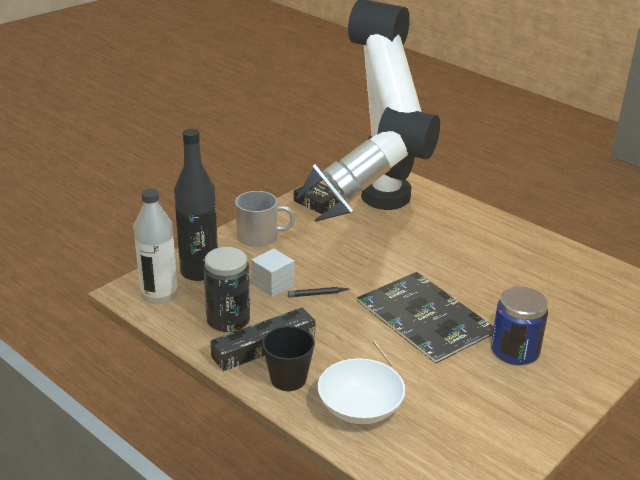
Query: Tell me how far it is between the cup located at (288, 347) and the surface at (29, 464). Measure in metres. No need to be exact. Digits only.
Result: 0.5
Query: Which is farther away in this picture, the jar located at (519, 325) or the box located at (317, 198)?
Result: box
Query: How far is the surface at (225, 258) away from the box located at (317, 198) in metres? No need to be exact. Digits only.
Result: 0.5
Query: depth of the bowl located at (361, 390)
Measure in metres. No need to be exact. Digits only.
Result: 1.5
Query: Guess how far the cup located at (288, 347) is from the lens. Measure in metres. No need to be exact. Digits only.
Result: 1.5
